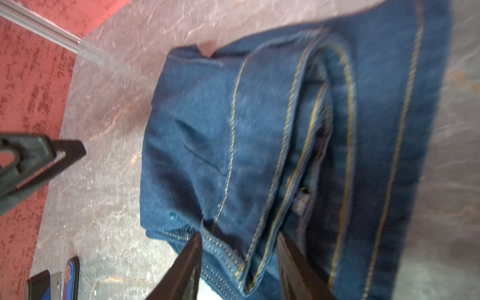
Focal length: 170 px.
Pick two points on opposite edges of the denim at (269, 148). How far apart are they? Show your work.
Real size ≈ 23.2 cm
Opposite edges: (143, 148), (426, 150)
Size in the image = √((426 - 143)² + (150 - 148)²) = 283 px
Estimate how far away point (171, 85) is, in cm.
17.0
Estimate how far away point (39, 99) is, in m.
0.50
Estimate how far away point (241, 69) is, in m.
0.11
